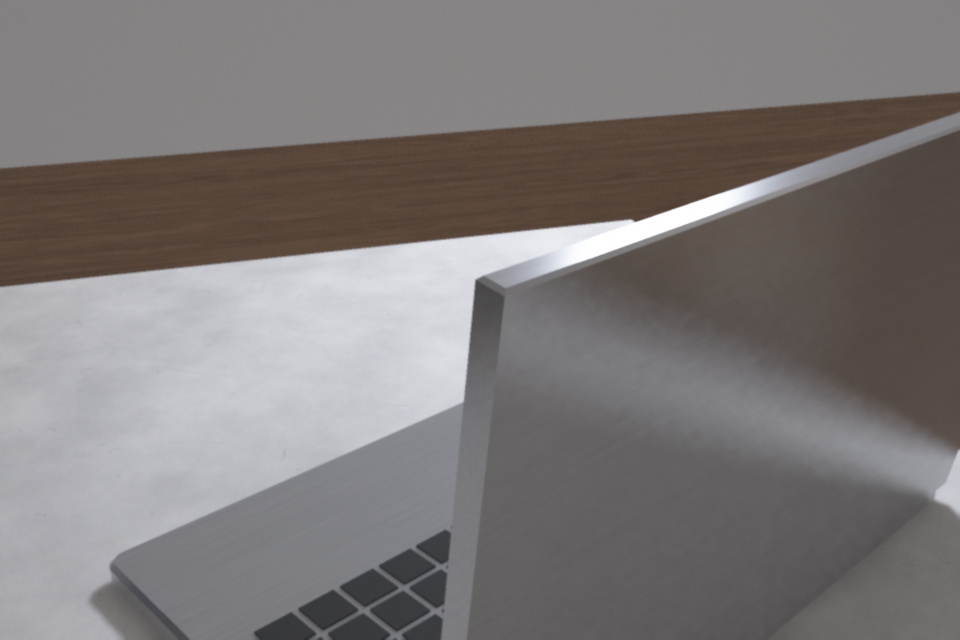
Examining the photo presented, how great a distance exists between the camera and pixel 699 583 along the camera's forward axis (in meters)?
0.313

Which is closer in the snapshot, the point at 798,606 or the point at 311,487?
the point at 798,606

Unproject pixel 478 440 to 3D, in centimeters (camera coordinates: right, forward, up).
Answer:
(0.0, 20.7, -2.4)

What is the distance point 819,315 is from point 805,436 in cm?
5.0

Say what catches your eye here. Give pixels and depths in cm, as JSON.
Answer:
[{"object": "laptop", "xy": [631, 434], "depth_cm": 24.4}]

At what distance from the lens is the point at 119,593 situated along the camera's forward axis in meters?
0.417

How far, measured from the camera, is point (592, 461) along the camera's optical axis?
23.7 cm

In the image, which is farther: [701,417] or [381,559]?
[381,559]

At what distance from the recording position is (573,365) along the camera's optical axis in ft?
0.703

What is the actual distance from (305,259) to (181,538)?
0.375 meters

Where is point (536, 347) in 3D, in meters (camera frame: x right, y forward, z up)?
(0.011, 0.202, -0.005)

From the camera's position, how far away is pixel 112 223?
365.5cm

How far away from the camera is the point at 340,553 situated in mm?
419

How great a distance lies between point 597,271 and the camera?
0.675ft

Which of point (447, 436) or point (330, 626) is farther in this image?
point (447, 436)

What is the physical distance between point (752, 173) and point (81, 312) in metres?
3.760

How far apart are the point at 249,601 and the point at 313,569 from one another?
0.095 ft

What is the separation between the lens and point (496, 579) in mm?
229
